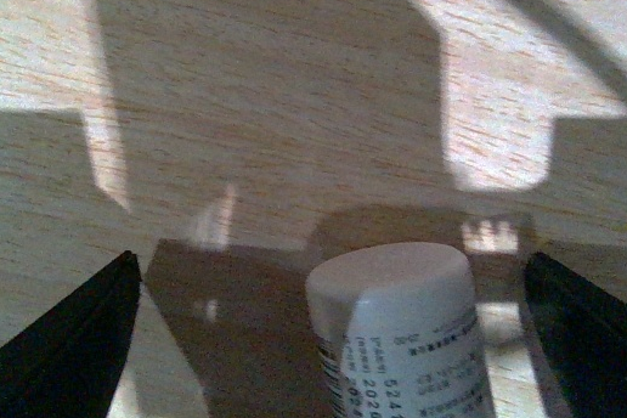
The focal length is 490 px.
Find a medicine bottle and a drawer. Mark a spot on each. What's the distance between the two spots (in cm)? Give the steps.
Medicine bottle: at (402, 352), depth ~ 7.9 cm
Drawer: at (267, 47), depth ~ 10.2 cm
Difference in the image plane ~ 6.0 cm
Depth difference = 10.2 - 7.9 = 2.3 cm
Straight-line distance = sqrt(difference in the image plane**2 + depth difference**2) = sqrt(6.0**2 + 2.3**2) = 6.4 cm
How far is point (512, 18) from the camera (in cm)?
9.8
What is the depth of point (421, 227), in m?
0.102
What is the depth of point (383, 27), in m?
0.100
